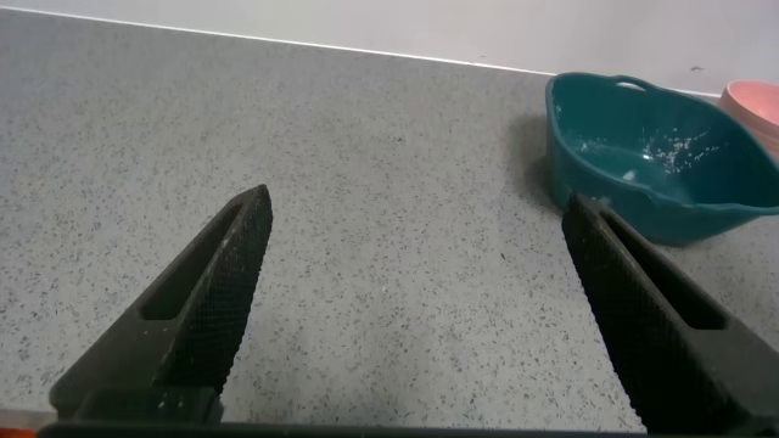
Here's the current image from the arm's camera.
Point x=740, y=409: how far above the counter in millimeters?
Relative to the counter, the height of point x=740, y=409 is 205 mm.
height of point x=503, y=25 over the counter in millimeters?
Measured up from the counter, point x=503, y=25 is at 64 mm.
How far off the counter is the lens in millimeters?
The lens's height over the counter is 265 mm.
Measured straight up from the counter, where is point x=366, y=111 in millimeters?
Measured up from the counter, point x=366, y=111 is at 0 mm.
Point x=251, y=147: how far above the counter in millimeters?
Point x=251, y=147 is 0 mm above the counter.
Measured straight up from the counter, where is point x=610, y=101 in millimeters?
Point x=610, y=101 is 59 mm above the counter.
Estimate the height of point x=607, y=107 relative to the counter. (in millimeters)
Relative to the counter, the height of point x=607, y=107 is 52 mm.
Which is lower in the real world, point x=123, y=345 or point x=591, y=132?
The one that's lower is point x=591, y=132.
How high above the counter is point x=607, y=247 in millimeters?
Point x=607, y=247 is 194 mm above the counter.
